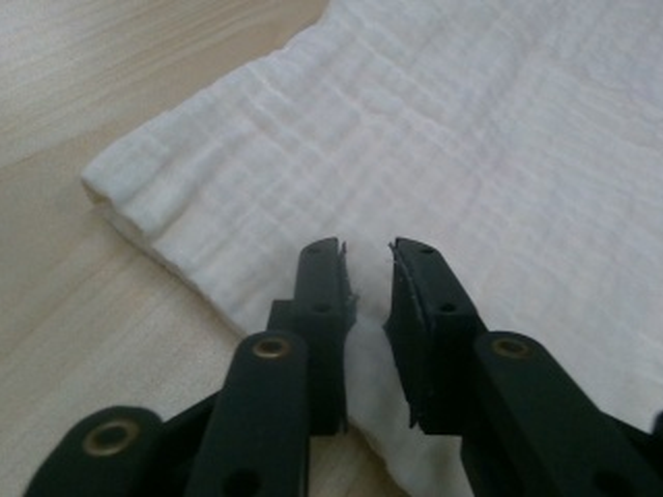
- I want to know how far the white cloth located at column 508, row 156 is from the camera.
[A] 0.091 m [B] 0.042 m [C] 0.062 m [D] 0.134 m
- D
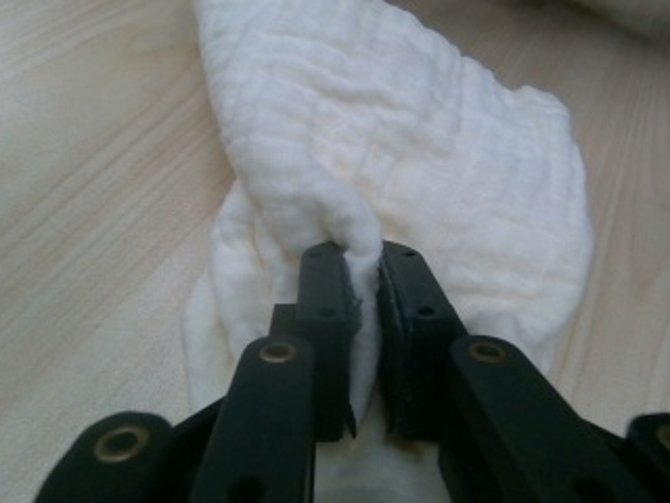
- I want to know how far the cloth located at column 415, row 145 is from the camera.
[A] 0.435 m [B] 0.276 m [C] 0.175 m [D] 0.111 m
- D
